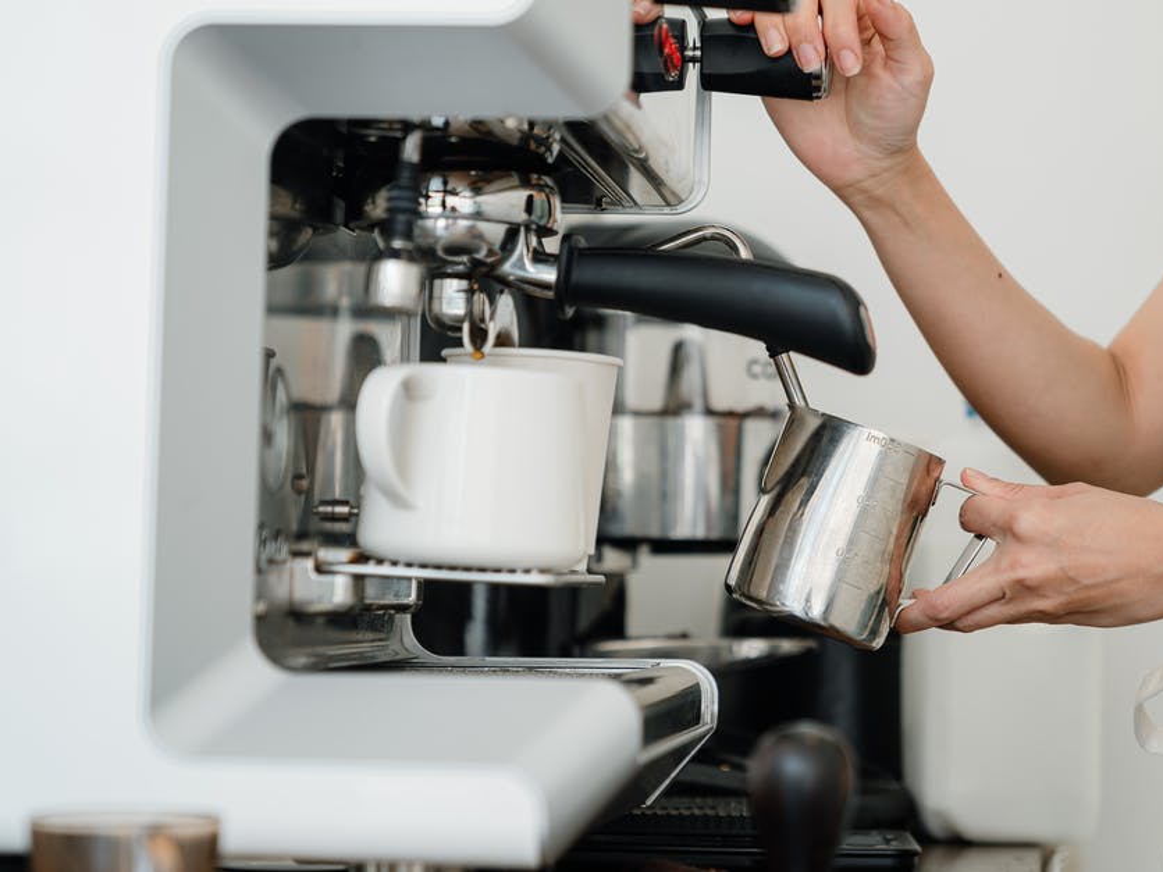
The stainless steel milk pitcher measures 0.093 meters across.
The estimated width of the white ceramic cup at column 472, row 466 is 0.087 meters.
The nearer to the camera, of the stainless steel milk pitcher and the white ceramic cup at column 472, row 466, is the white ceramic cup.
